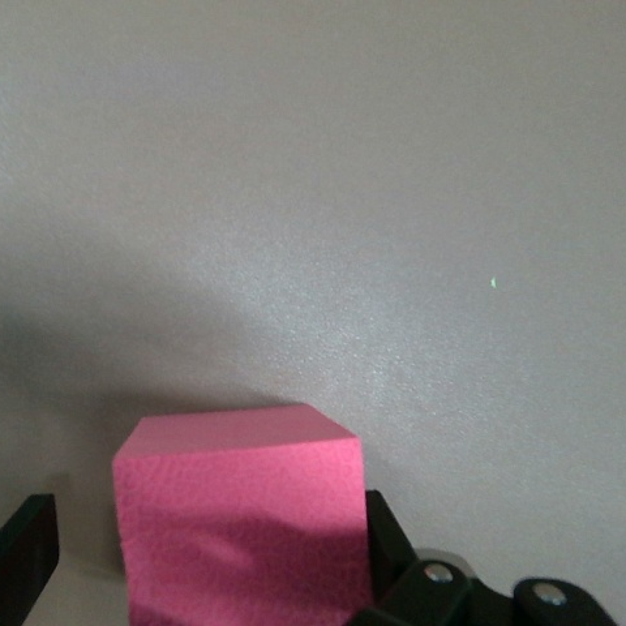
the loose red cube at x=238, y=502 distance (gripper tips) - 50 mm
